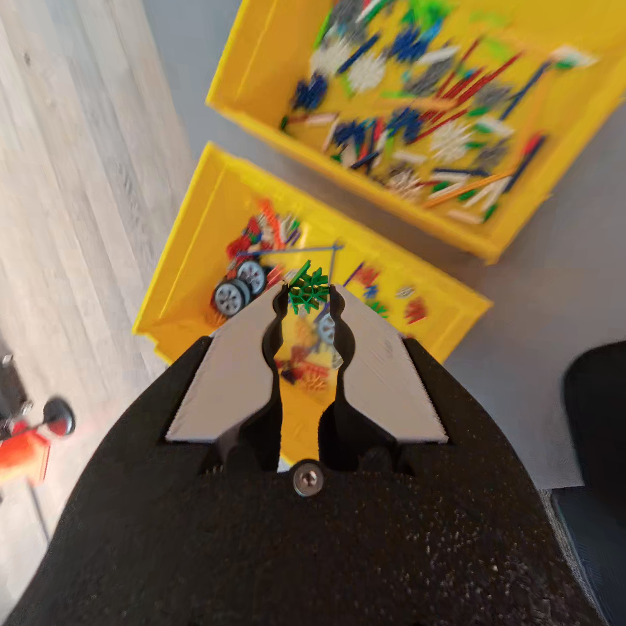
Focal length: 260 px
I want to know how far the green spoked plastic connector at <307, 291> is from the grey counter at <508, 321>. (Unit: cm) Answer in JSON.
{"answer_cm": 24.4}
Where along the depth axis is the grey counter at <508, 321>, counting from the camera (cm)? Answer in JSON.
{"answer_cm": 27.6}
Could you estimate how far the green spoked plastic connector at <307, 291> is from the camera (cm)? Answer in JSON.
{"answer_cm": 15.1}
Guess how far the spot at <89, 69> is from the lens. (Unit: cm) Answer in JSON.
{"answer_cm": 125.0}
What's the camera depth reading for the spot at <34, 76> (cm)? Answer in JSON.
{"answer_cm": 135.8}
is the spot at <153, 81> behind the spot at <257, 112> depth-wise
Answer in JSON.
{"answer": true}
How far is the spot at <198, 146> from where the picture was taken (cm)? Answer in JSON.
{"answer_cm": 36.1}
